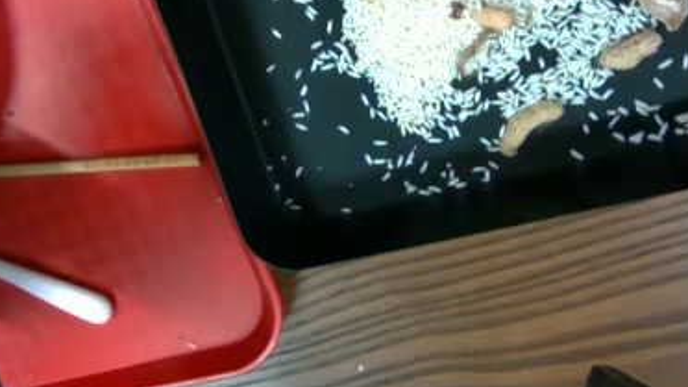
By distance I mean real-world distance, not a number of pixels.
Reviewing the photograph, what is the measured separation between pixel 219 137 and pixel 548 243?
0.176 metres

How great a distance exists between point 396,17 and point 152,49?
129 millimetres

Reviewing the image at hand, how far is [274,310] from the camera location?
0.343 m

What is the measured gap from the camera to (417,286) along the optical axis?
33.7 centimetres

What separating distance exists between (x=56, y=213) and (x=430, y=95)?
0.765ft

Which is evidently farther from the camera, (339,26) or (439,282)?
(439,282)

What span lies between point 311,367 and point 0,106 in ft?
0.792

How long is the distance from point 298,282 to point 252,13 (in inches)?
5.96

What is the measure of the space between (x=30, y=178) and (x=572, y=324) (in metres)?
0.320

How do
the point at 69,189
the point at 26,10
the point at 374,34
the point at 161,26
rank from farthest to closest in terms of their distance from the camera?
the point at 69,189 > the point at 26,10 > the point at 374,34 > the point at 161,26

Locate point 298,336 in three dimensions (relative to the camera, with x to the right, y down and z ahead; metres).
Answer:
(-0.028, 0.085, 0.360)

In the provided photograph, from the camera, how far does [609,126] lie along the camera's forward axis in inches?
11.46

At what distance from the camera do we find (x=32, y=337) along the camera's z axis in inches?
15.41

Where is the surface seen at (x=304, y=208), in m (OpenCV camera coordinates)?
(-0.022, 0.008, 0.328)

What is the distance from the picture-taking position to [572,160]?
29.8 centimetres

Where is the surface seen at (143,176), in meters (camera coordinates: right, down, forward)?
(-0.116, -0.010, 0.336)

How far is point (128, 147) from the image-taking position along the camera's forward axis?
331mm

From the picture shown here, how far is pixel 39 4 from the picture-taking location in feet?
1.014

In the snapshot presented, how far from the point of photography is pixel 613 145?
0.294m

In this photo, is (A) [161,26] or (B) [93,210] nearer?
(A) [161,26]

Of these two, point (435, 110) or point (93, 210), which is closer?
point (435, 110)

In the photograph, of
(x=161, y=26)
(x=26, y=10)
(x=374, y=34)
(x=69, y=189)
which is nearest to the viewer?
(x=161, y=26)

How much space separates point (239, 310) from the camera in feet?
1.176
